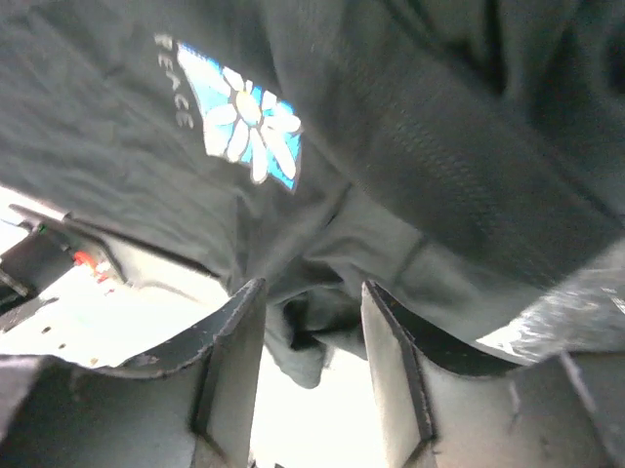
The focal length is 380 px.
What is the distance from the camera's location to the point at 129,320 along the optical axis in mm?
579

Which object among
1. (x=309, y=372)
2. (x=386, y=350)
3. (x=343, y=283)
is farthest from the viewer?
(x=309, y=372)

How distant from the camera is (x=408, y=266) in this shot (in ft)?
0.628

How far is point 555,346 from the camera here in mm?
196

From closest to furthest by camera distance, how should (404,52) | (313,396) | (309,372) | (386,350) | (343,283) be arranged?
(386,350)
(404,52)
(343,283)
(309,372)
(313,396)

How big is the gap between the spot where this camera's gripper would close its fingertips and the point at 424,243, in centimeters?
6.2

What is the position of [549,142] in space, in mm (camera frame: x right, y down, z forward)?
(75, -31, 121)

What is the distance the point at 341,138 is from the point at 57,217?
17.30 inches

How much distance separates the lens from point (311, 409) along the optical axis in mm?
437

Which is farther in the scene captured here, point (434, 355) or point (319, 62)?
point (319, 62)

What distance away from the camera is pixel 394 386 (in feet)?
0.296

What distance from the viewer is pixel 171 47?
0.621 feet

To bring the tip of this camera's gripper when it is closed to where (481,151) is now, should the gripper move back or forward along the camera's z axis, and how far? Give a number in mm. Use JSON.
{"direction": "back", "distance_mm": 20}

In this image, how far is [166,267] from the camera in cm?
37.8

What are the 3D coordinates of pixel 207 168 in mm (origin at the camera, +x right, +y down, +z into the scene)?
(-69, -45, 243)

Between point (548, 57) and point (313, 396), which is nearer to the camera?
point (548, 57)

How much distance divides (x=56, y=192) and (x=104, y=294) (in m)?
0.205

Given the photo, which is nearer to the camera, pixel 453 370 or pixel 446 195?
pixel 453 370

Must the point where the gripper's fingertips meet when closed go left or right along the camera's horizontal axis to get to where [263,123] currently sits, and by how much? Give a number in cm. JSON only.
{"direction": "left", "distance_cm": 2.5}

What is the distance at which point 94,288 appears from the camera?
22.02 inches

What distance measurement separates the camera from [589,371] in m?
0.033

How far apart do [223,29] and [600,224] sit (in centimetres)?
15.9

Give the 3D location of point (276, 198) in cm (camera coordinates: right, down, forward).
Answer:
(-2.2, -2.2, 21.0)

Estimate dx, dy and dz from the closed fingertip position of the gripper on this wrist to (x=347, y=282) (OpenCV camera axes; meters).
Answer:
(0.021, 0.008, 0.088)

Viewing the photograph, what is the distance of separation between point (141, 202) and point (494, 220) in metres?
0.279

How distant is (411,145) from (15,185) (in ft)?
1.657

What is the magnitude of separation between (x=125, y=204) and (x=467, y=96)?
12.07 inches
